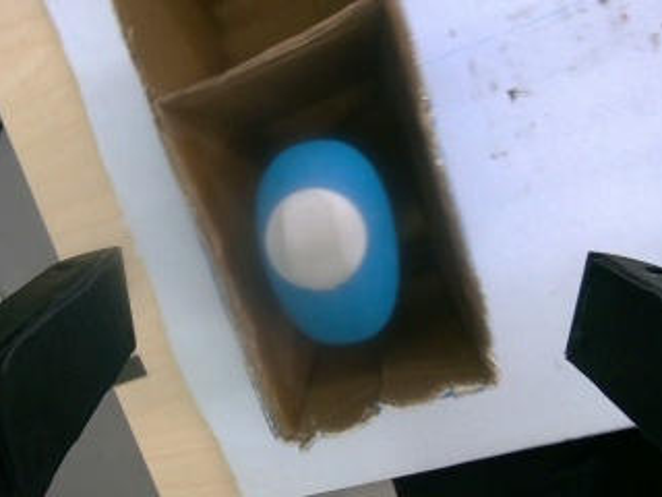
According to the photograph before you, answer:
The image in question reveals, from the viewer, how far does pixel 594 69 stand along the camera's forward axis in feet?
1.003

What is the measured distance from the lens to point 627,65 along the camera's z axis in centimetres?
30.3

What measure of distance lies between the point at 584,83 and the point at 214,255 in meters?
0.275

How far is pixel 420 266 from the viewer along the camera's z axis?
1.071 ft

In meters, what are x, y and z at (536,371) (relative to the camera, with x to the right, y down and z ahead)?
(0.153, 0.092, 0.344)

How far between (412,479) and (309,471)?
9.7 cm

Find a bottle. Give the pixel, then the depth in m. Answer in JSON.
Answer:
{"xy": [329, 243], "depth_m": 0.145}

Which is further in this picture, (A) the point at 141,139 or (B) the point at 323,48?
(A) the point at 141,139

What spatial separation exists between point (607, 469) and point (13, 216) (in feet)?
4.003

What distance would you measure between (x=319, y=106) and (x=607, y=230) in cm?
21.8

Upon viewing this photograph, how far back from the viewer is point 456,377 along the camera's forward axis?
18.6 centimetres

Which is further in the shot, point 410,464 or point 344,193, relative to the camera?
point 410,464

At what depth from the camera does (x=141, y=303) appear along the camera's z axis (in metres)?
0.376

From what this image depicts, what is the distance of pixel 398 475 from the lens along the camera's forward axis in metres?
0.369

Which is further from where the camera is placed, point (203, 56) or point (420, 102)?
point (203, 56)

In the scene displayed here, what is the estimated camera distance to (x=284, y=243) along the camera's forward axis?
0.148 meters

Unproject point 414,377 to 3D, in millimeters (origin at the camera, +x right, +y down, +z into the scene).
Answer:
(37, 57, 202)

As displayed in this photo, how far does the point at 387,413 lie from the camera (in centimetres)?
36.3
